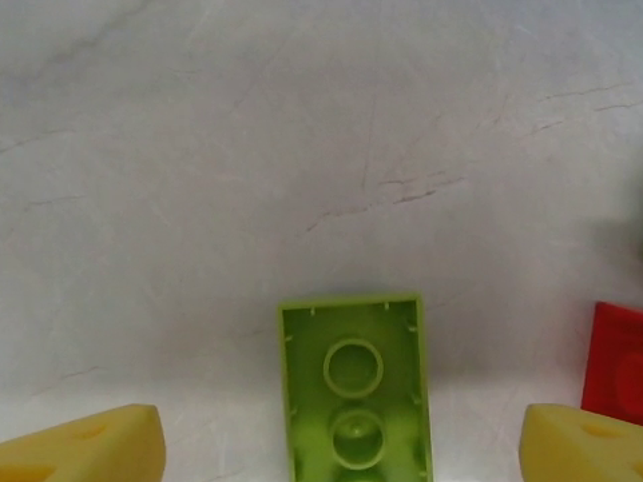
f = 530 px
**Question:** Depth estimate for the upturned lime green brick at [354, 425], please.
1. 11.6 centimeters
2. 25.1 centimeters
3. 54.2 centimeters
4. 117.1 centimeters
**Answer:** 1. 11.6 centimeters

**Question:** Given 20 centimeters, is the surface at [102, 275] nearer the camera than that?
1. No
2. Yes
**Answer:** 2. Yes

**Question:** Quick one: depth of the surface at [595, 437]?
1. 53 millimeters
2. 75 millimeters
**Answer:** 2. 75 millimeters

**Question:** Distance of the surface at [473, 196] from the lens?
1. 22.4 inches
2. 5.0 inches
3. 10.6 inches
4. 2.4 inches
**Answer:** 2. 5.0 inches

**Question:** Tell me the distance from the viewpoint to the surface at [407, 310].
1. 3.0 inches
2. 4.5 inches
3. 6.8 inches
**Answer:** 2. 4.5 inches

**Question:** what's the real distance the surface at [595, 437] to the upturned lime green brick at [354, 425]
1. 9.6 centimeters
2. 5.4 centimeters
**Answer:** 2. 5.4 centimeters

